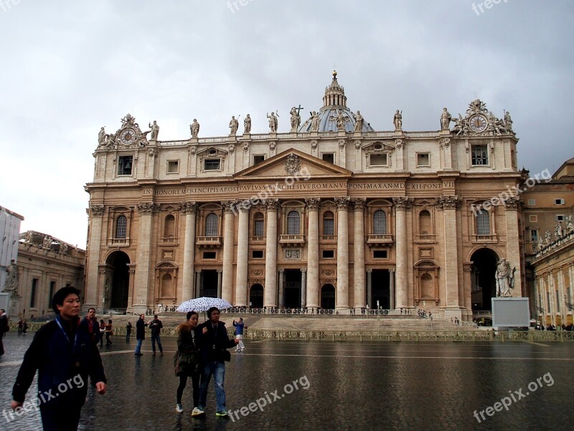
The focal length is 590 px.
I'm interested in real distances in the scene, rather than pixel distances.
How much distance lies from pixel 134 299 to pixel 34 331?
18.1 m

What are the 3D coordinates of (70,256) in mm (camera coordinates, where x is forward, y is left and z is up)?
(69750, 25547, -4787)

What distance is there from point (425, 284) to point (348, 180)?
1280 cm

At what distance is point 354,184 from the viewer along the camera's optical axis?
5988cm

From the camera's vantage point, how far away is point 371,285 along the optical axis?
59.6 meters

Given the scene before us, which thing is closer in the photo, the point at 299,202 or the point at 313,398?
the point at 313,398

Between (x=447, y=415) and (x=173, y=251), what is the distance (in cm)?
5369

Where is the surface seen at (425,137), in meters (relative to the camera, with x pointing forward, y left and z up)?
(60.44, -14.21, 7.97)

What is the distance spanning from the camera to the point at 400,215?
192 feet

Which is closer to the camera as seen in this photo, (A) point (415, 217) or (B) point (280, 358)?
(B) point (280, 358)

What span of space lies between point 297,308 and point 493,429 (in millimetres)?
49485

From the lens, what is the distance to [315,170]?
5981 cm

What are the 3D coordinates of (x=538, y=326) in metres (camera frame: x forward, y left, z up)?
(50.00, -21.29, -9.38)

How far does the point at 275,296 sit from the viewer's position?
58188 millimetres

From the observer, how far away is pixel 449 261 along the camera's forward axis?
57.1m

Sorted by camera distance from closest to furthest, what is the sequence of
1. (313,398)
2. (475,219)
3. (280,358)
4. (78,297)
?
(78,297) → (313,398) → (280,358) → (475,219)

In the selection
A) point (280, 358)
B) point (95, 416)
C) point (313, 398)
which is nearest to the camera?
point (95, 416)

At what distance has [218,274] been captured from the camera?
61.6 m

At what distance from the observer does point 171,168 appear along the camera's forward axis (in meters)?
64.5

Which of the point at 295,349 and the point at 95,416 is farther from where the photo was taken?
the point at 295,349

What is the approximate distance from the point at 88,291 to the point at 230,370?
47.9m

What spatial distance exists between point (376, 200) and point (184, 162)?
826 inches

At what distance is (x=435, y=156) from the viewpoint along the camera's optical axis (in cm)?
6016
